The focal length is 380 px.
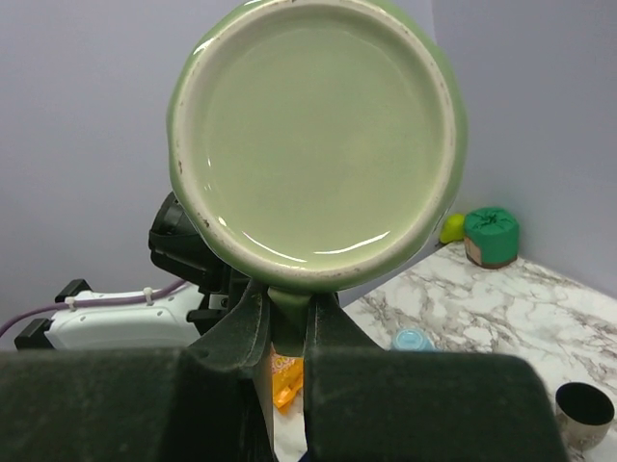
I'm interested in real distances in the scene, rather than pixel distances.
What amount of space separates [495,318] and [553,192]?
28.3 cm

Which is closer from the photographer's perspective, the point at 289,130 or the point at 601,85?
the point at 289,130

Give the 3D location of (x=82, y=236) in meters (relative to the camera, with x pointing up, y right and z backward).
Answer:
(-0.006, -0.393, -0.645)

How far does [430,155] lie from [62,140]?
0.655 metres

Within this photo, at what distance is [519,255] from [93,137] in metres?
0.936

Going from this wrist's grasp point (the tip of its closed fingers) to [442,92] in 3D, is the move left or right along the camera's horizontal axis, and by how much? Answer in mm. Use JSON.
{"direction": "right", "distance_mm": 37}

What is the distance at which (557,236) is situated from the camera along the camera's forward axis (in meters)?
0.801

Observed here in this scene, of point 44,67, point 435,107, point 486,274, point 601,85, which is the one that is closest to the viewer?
point 435,107

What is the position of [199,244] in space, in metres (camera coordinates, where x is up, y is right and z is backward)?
(-0.009, -0.089, -0.299)

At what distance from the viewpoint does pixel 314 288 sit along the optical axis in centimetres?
10.0

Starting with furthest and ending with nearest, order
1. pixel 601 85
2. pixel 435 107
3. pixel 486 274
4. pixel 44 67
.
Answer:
pixel 486 274, pixel 601 85, pixel 44 67, pixel 435 107

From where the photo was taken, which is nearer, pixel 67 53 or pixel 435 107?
pixel 435 107

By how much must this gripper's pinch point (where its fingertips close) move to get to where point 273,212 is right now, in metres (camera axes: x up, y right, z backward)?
(0.025, -0.004, 0.052)

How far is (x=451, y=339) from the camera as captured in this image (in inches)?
30.38

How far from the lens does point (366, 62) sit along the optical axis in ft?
0.296

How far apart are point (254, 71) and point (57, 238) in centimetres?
67.8

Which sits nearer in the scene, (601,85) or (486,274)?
(601,85)

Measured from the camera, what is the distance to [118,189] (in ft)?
2.119

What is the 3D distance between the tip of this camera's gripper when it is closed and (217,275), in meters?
0.191

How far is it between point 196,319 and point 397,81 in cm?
30.8

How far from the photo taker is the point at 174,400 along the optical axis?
35 mm

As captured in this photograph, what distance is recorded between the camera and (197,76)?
0.090 m

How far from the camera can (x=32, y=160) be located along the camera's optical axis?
574mm

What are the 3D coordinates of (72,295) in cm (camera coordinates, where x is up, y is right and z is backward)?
(-7.0, -26.9, -42.3)

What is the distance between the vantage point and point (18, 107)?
0.544 metres

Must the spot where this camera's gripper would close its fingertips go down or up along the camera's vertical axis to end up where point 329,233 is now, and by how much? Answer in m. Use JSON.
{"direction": "up", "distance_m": 0.020}
